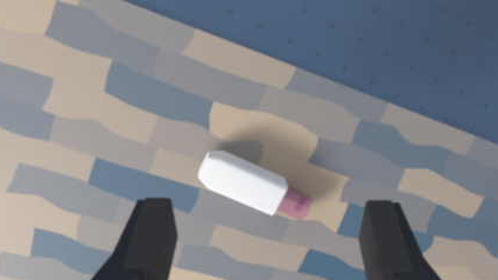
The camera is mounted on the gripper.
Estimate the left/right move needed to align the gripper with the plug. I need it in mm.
7mm left
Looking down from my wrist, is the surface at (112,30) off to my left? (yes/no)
Yes
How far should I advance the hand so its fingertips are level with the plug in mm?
Approx. 45mm
